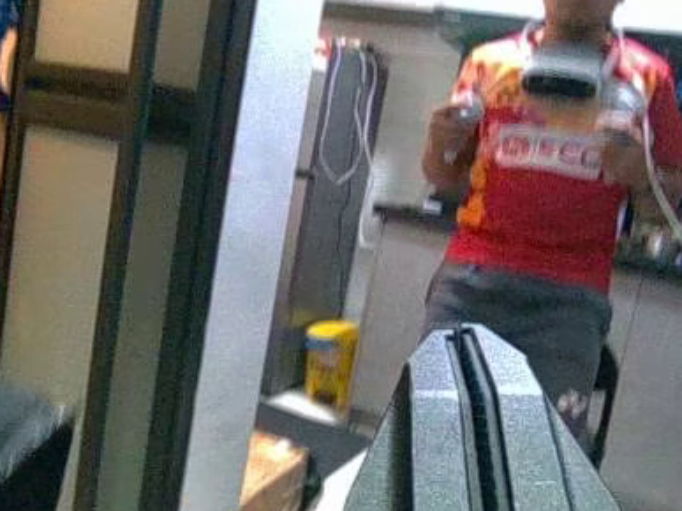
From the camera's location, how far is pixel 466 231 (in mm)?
1307

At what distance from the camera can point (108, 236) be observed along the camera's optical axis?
3.116 feet

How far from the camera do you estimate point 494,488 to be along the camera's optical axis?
75 mm

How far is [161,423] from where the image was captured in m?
1.094

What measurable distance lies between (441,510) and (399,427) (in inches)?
0.59

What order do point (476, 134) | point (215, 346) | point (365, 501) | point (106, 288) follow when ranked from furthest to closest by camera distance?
1. point (476, 134)
2. point (215, 346)
3. point (106, 288)
4. point (365, 501)

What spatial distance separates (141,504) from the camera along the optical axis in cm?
110.7

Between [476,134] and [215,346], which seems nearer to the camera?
[215,346]

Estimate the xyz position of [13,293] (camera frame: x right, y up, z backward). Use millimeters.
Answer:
(-475, -55, -1069)

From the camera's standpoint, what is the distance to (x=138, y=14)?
36.36 inches

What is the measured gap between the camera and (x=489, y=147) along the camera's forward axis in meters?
1.300

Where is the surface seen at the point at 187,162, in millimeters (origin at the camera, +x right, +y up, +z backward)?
(-220, 135, -1051)

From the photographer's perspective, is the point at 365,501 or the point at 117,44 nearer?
the point at 365,501

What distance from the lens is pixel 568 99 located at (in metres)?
1.224

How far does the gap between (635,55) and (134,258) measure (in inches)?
36.65

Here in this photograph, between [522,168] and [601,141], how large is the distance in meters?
0.142

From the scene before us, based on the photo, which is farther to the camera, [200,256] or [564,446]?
[200,256]

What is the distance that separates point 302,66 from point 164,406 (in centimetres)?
59.2

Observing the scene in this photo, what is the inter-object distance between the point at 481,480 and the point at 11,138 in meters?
1.111

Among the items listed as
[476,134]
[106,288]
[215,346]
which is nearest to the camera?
[106,288]

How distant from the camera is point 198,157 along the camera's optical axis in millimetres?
1049

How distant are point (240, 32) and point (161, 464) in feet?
2.149

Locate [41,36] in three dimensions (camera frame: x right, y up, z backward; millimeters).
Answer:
(-424, 313, -1041)
